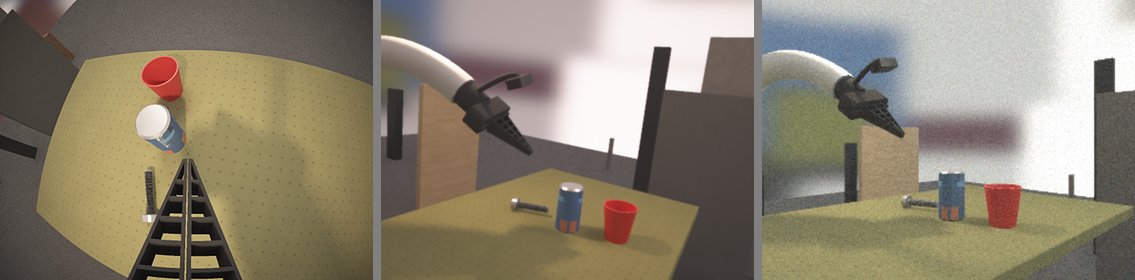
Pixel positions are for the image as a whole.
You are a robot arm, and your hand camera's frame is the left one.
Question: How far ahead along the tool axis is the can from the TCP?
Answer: Approximately 11.6 centimeters.

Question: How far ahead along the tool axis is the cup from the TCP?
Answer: Approximately 31.5 centimeters.

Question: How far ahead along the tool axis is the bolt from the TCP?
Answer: Approximately 8.5 centimeters.

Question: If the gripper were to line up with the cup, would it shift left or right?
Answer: The cup? left.

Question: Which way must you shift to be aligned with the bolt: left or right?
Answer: Hmm, left.

